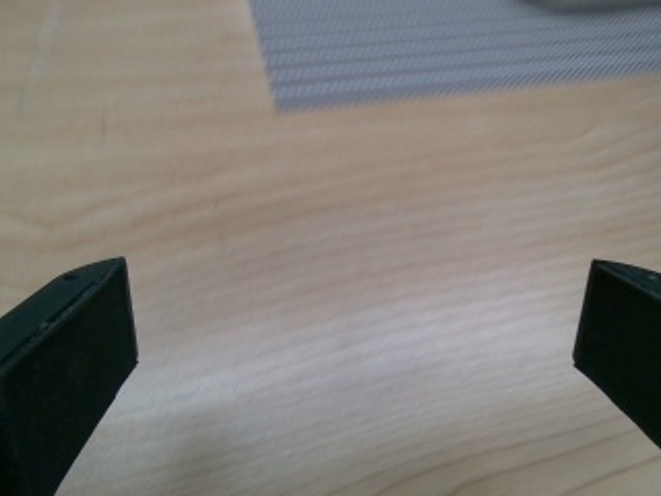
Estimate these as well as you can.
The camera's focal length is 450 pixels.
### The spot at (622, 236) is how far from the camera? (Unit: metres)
approx. 0.180 metres

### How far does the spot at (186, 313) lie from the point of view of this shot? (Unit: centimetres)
approx. 14.7 centimetres

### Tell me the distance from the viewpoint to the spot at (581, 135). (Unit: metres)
approx. 0.209 metres

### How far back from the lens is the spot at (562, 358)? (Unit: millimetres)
approx. 150 millimetres

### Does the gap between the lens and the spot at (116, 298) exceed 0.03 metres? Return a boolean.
true

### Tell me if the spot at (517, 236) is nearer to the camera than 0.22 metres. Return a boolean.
true

